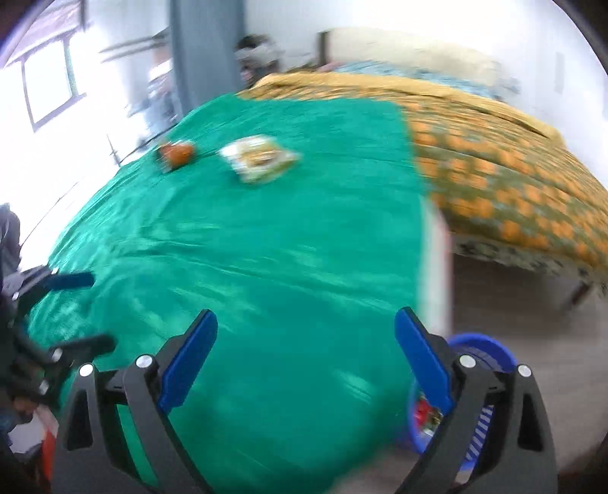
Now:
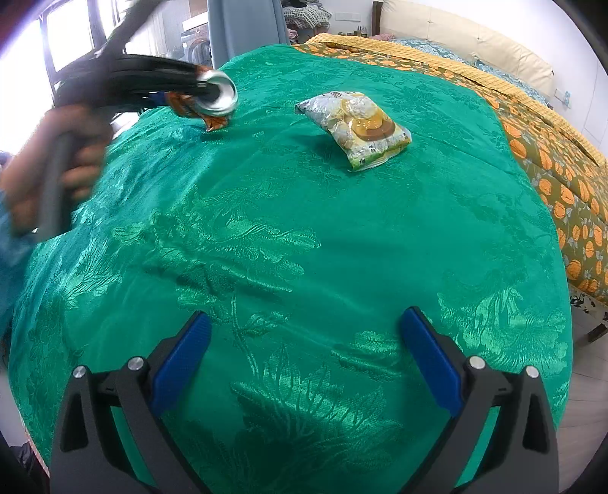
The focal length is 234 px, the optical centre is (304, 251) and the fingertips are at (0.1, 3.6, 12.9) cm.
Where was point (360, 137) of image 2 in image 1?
[254, 165]
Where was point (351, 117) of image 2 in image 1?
[249, 154]
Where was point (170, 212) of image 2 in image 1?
[147, 225]
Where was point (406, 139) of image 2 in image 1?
[288, 160]
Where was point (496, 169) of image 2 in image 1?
[381, 161]
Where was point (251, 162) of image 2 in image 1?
[194, 192]
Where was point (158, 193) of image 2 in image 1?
[140, 216]
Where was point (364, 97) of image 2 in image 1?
[263, 138]
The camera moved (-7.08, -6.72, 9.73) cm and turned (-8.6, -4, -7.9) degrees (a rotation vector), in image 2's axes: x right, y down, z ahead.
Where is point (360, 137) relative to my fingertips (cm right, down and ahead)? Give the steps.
Same point in image 1: (254, 165)
Lens distortion: too large to triangulate
Estimated depth ≈ 16.1 cm
Right of the camera ≈ 4.3 cm
Down from the camera ≈ -8.7 cm
From the fingertips = (right, down, depth) - fingertips = (4.3, -8.7, 16.1) - (0.1, 3.6, 12.9) = (4.2, -12.3, 3.2) cm
Between the fingers? no
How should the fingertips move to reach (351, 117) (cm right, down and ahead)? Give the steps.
Same point in image 1: (249, 154)
Lens distortion: too large to triangulate
Estimated depth ≈ 16.0 cm
Right of the camera ≈ 3.7 cm
Down from the camera ≈ -10.5 cm
From the fingertips = (right, down, depth) - fingertips = (3.7, -10.5, 16.0) - (0.1, 3.6, 12.9) = (3.6, -14.1, 3.1) cm
Between the fingers? no
